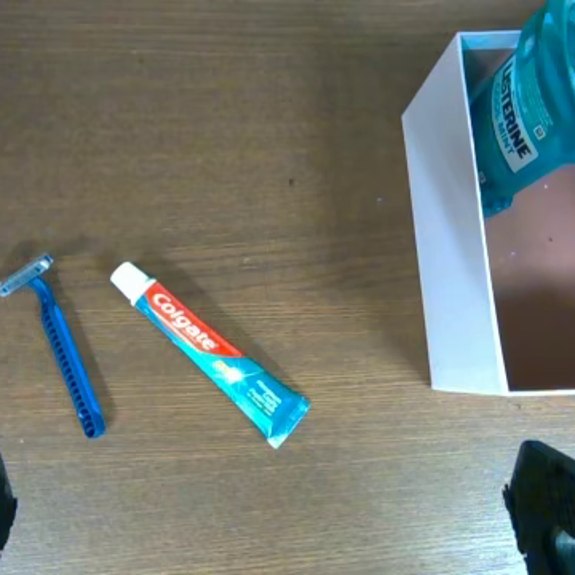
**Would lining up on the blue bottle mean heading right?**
Yes.

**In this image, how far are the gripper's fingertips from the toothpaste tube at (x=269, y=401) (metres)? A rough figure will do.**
~0.22 meters.

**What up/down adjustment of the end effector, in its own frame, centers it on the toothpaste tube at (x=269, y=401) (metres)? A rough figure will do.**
Down by 0.13 meters.

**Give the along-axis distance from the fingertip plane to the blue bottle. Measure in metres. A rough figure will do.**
~0.18 meters.

